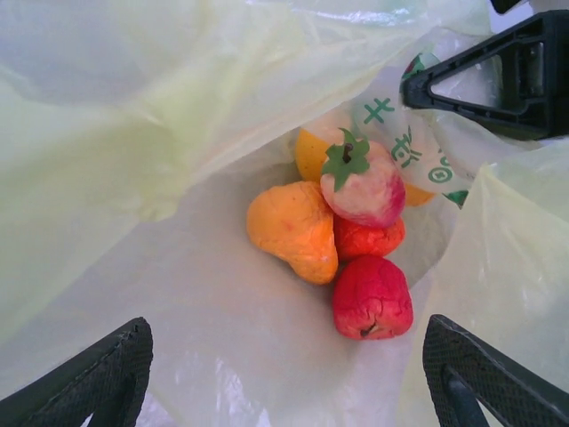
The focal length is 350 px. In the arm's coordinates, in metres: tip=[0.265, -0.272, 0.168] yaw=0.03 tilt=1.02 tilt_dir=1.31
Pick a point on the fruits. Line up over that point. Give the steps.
Fruits: at (356, 241)
Going straight down, the gripper lands at: (185, 368)
Error right in the image ≈ 0.113 m
Error up in the image ≈ 0.092 m
Image right, in the arm's axes = (cos(yaw), sin(yaw)) = (cos(0.03), sin(0.03)) = (1.000, 0.030)
Image up, in the arm's axes = (-sin(yaw), cos(yaw)) = (-0.030, 1.000)
Move = error right × image right + error up × image up = 0.113 × (1.000, 0.030) + 0.092 × (-0.030, 1.000) = (0.110, 0.095) m
New position = tip + move = (0.265, -0.272) + (0.110, 0.095) = (0.375, -0.177) m
Length of the move = √(0.110² + 0.095²) = 0.145 m
Lined up already (within 0.02 m)? 0.145 ≥ 0.02, so no
